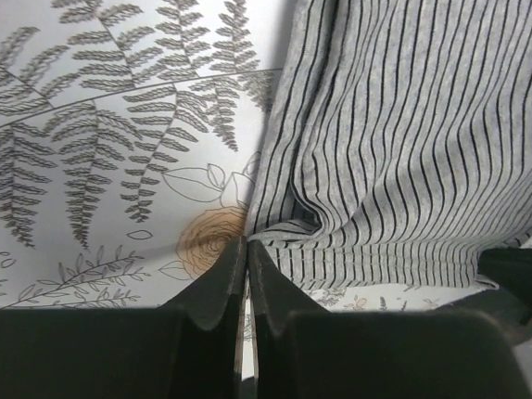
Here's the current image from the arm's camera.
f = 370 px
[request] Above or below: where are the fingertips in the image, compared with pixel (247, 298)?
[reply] The fingertips appear above pixel (247, 298) in the image.
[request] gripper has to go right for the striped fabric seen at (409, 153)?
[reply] yes
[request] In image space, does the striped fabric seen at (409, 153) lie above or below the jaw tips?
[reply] In the frame, the striped fabric seen at (409, 153) is above the jaw tips.
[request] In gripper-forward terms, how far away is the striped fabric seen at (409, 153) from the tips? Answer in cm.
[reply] Projected onto the approach axis, the distance from the fingertips to the striped fabric seen at (409, 153) comes to 4.1 centimeters.
